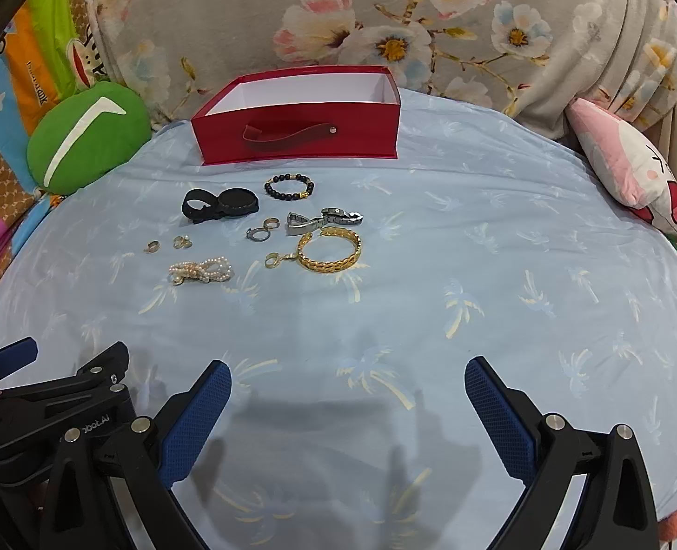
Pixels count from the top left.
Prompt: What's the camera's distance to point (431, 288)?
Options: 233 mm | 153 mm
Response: 233 mm

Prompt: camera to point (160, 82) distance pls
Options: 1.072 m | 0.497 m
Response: 0.497 m

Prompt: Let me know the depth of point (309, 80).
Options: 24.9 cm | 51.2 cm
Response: 51.2 cm

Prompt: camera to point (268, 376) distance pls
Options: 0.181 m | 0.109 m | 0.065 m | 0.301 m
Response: 0.181 m

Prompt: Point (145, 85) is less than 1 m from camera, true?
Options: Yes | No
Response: Yes

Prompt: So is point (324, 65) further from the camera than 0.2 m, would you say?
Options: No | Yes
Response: Yes

